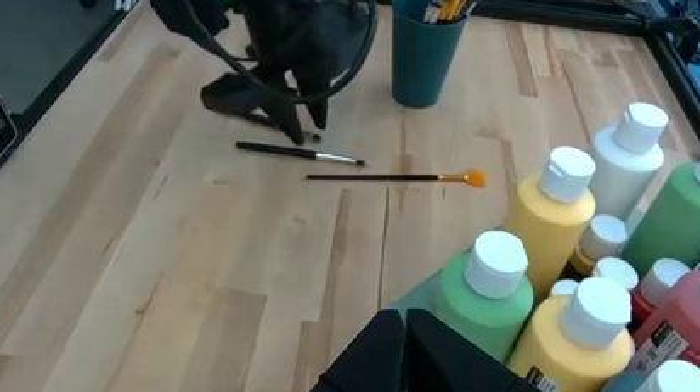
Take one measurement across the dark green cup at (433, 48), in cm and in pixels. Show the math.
Physical span ≈ 6.6 cm
Edge pixels: (393, 48), (456, 48)
Span in the image = 456 − 393 = 63 px
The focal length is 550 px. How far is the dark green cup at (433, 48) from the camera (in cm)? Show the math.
Distance = focal length × physical span / span in the image = 550 × 6.6 / 63 = 57.6 cm
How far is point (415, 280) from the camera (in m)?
0.461
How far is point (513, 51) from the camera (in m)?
0.743
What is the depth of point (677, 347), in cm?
28.8
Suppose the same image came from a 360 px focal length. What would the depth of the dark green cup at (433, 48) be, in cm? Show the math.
Distance = focal length × physical span / span in the image = 360 × 6.6 / 63 = 37.7 cm
